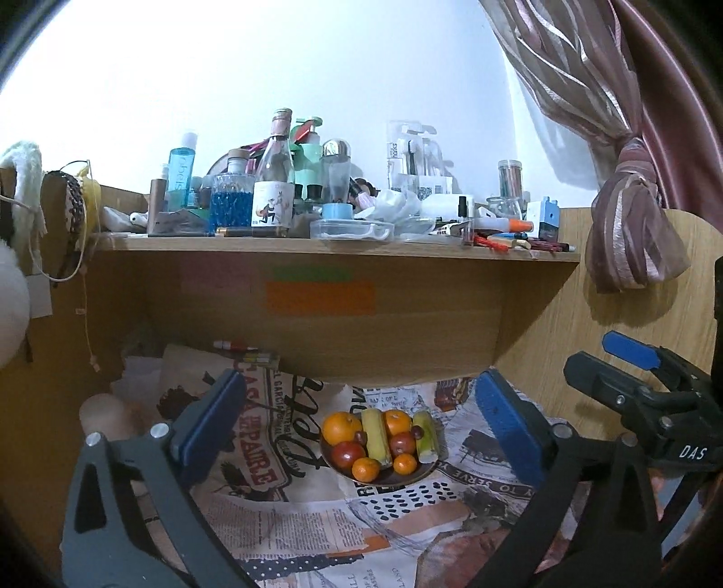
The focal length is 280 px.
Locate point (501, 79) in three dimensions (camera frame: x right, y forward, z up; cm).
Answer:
(37.2, 50.7, 56.5)

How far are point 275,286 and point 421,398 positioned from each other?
393 millimetres

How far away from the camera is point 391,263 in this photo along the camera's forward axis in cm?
53.0

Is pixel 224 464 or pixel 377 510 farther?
pixel 224 464

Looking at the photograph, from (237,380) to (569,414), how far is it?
53.9cm

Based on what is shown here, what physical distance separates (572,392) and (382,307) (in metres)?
0.409

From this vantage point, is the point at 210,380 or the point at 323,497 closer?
the point at 323,497

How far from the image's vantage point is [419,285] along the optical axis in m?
0.551

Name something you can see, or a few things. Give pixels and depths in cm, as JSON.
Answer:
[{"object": "newsprint-patterned cloth", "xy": [289, 511], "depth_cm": 26.7}, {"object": "dark plate", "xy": [409, 476], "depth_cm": 33.4}, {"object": "shelf", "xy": [334, 247], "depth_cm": 28.8}]

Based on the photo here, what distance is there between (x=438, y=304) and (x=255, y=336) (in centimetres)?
37.5

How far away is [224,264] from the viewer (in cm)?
46.7

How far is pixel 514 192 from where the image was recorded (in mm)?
475

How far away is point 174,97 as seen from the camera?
37.6 centimetres

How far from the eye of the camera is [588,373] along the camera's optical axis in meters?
0.099

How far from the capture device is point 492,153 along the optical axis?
1.782 ft

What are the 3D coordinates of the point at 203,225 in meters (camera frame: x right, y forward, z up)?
(-0.199, 0.302, 0.084)

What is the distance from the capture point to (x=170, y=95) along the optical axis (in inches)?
14.62

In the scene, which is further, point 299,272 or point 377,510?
point 299,272
